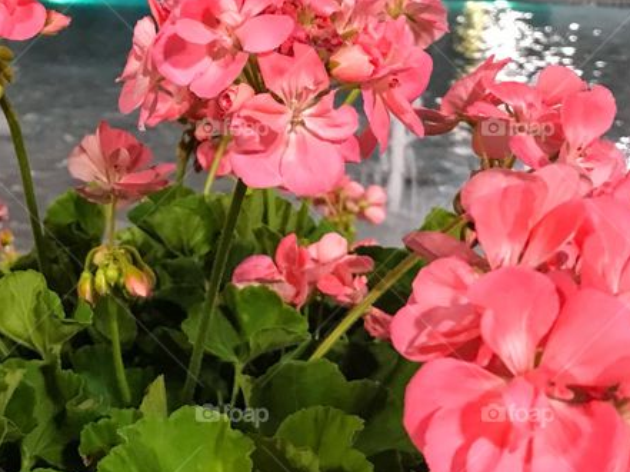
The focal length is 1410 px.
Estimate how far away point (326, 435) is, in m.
0.500
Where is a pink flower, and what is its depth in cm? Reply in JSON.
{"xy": [527, 398], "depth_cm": 33.0}
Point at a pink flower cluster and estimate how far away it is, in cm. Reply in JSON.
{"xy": [583, 329], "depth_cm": 32.9}
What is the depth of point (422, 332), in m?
0.352
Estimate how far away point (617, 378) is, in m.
0.328
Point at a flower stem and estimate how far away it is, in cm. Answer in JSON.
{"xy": [216, 281], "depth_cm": 51.3}
